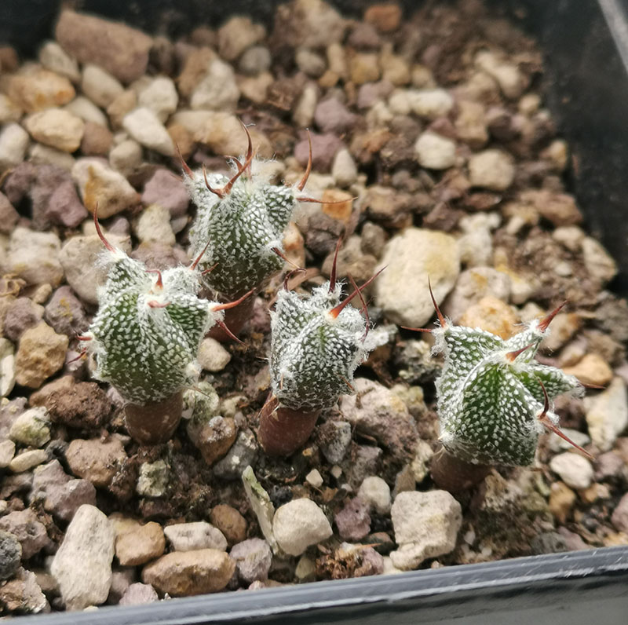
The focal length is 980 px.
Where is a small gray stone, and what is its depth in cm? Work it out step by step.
Position in the image: (85, 559)
Edge pixels: (78, 609), (93, 506)
Span in the image = √((93 - 78)² + (609 - 506)²) = 104 px
Real span ≈ 1.0 cm
Distance from the camera = focal length × real span / span in the image = 980 × 1.0 / 104 = 9.4 cm
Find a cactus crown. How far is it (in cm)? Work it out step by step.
Position in the image: (148, 328)
Edge pixels: (95, 215), (147, 402)
Span in the image = √((147 - 95)² + (402 - 215)²) = 194 px
Real span ≈ 1.8 cm
Distance from the camera = focal length × real span / span in the image = 980 × 1.8 / 194 = 9.1 cm
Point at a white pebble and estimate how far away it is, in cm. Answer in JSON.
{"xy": [300, 526], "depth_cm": 9.9}
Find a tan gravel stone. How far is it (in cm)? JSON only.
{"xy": [39, 355], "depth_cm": 10.9}
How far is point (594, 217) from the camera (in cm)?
13.7
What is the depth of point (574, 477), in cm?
11.2
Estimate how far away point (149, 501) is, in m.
0.10
